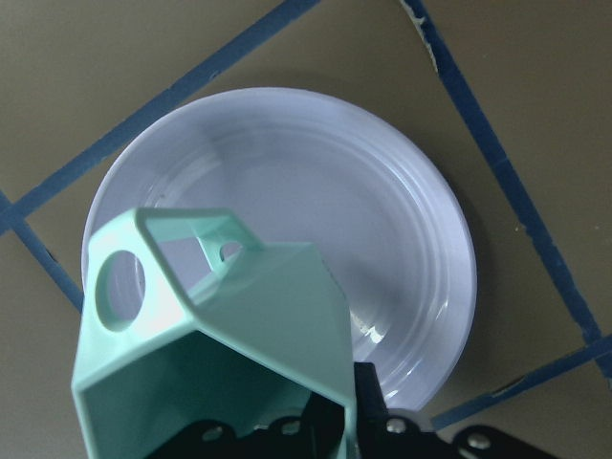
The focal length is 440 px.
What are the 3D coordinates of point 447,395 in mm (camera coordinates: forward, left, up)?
(262, -82, -97)

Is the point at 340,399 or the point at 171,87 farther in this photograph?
the point at 171,87

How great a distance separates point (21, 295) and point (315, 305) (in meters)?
0.198

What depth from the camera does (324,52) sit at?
0.214 m

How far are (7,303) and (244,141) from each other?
0.181 meters

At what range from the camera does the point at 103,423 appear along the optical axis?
129 millimetres

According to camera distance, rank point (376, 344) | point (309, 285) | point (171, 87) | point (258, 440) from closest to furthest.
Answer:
point (258, 440) < point (309, 285) < point (171, 87) < point (376, 344)

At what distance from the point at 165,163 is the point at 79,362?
12.3 cm

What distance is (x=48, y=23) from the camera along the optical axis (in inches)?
8.74

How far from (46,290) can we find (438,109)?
0.800 feet

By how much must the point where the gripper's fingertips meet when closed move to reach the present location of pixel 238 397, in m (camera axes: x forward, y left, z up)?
(0.028, 0.042, -0.013)

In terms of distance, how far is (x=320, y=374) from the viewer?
0.438 ft

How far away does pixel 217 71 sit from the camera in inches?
8.74

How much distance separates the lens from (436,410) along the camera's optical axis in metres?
0.265

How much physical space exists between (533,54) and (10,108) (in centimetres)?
26.7

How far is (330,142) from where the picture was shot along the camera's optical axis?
21.7 centimetres

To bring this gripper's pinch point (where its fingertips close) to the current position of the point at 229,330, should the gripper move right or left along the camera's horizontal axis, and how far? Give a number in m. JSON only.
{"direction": "left", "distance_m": 0.034}

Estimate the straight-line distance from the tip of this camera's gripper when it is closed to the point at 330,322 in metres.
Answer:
0.026

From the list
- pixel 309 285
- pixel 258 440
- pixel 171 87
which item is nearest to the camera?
pixel 258 440

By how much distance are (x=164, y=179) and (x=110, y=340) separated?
0.408ft

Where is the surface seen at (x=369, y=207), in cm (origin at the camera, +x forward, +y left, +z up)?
(23.0, -3.2, 1.3)

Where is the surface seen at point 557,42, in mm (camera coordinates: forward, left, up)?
(205, -116, 88)

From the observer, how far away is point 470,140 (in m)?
0.221

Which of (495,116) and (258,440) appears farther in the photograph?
(495,116)

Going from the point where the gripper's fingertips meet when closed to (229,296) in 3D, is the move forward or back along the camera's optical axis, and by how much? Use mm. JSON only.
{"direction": "back", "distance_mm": 22}

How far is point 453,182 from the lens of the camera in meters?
0.227

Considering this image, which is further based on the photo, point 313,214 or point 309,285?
point 313,214
